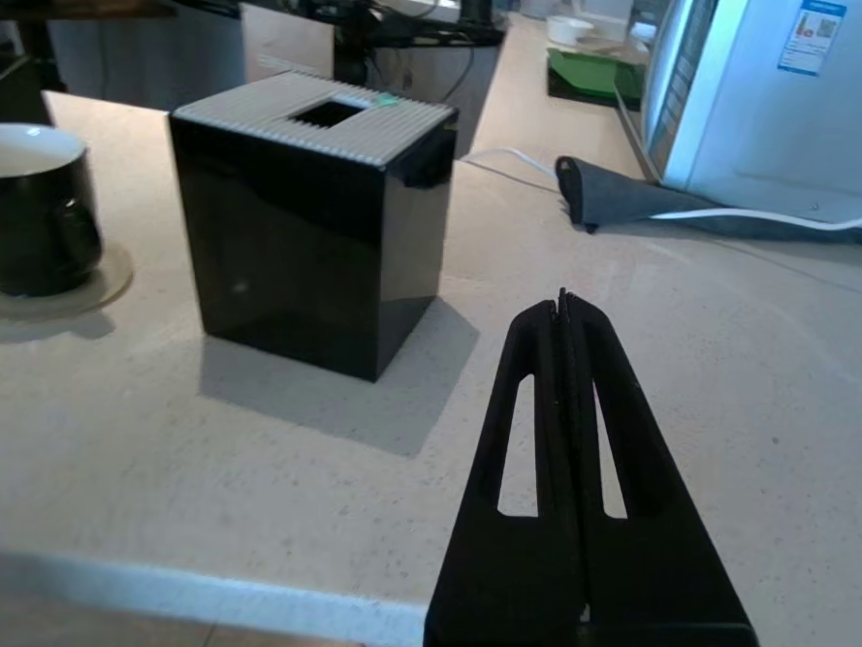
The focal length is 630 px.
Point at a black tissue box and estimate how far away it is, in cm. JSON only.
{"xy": [311, 215], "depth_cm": 35.3}
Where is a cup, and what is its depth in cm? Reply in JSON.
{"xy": [6, 206], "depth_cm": 37.9}
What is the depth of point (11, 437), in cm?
33.9
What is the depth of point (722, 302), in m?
0.575
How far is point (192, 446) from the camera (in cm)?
35.3
